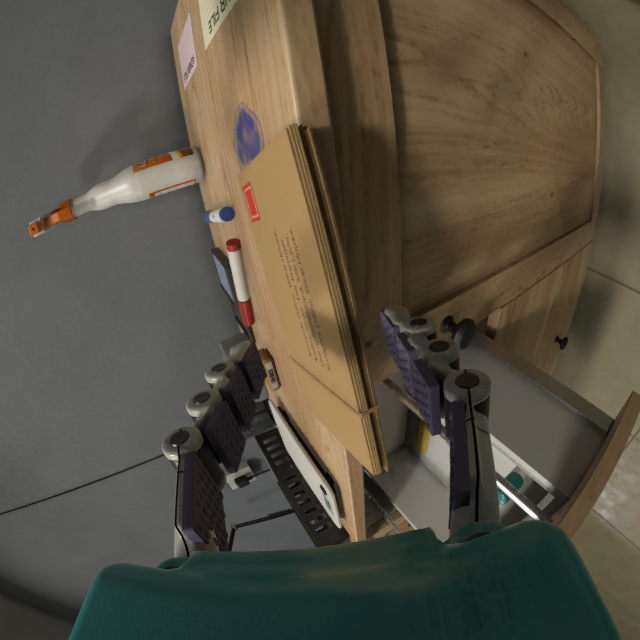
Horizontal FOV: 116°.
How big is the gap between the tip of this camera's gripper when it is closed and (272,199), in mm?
98

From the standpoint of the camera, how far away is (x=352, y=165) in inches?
7.12

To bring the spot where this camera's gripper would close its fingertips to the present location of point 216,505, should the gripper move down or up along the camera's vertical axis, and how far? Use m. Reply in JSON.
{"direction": "down", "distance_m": 0.038}

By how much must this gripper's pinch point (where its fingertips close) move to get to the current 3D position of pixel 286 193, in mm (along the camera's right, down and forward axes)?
(-18, -84, 7)

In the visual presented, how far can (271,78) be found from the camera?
142 millimetres

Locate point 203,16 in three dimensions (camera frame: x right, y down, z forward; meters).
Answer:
(-0.111, -0.288, 0.187)

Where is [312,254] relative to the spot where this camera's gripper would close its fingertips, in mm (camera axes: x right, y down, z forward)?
(-5, -51, 8)

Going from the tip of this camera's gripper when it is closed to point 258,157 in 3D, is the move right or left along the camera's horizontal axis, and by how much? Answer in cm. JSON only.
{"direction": "left", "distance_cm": 3.8}

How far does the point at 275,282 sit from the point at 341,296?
0.09 meters

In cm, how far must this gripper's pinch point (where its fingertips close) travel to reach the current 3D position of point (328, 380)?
6.5

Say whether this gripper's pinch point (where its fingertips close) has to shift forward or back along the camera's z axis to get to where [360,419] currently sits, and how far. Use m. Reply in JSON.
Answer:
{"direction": "forward", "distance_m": 0.036}

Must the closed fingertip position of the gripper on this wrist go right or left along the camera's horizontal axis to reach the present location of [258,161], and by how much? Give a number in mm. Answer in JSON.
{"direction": "left", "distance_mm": 38}

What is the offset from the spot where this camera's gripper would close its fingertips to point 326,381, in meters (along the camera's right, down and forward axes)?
(0.004, 0.024, 0.066)

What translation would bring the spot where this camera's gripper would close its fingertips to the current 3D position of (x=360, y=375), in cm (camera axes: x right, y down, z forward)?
(2.2, 1.2, 2.5)

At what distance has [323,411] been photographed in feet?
0.83

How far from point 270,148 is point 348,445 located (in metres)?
0.21

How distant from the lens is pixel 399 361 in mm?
131

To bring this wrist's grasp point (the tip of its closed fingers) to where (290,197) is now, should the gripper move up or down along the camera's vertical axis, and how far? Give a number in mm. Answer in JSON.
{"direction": "up", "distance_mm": 81}

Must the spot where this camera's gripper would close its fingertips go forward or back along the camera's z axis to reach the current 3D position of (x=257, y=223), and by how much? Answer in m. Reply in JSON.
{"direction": "forward", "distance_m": 0.071}

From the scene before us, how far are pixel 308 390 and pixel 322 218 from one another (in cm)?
16.7
